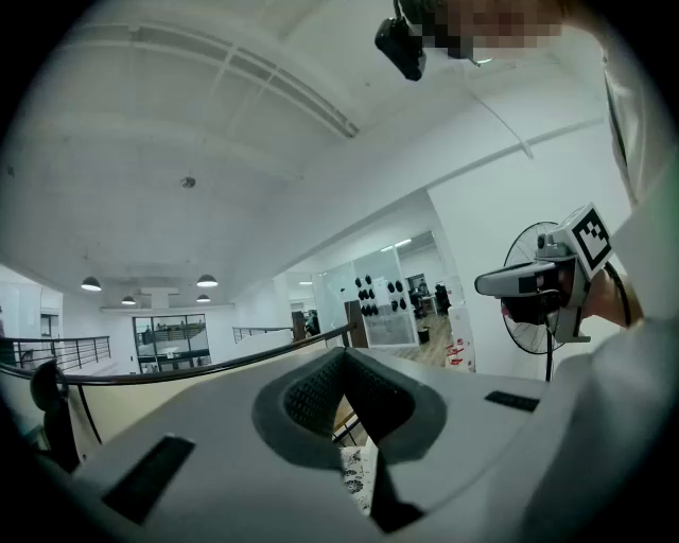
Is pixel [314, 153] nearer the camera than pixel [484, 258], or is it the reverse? pixel [484, 258]
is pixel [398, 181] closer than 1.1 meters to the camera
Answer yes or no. no
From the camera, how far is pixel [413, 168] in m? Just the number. 1.38
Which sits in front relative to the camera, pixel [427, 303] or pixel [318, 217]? pixel [318, 217]
